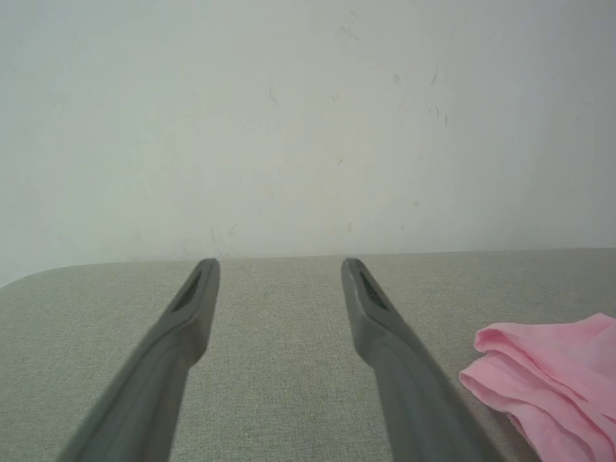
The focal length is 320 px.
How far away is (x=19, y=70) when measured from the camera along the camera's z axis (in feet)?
1.47

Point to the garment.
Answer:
(588, 378)

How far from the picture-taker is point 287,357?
0.928ft

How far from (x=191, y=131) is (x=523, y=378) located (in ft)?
1.72

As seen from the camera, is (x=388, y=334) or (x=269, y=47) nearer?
(x=388, y=334)

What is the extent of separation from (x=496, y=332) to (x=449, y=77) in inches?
17.22

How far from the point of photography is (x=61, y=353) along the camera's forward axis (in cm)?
28.4

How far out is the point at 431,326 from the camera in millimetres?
326

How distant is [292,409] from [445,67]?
54.4 cm

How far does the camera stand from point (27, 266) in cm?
58.9

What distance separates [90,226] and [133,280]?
0.815ft

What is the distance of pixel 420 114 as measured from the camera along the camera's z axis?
55.1cm

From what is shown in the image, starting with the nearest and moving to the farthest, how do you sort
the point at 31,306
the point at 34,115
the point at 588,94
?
the point at 31,306 < the point at 34,115 < the point at 588,94

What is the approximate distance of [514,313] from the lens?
1.151 feet

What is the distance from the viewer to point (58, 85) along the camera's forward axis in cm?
46.4

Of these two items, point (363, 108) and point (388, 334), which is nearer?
point (388, 334)

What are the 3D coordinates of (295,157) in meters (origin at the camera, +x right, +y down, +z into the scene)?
(-0.023, -0.129, 0.559)

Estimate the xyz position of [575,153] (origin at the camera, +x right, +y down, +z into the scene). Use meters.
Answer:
(0.511, -0.148, 0.616)
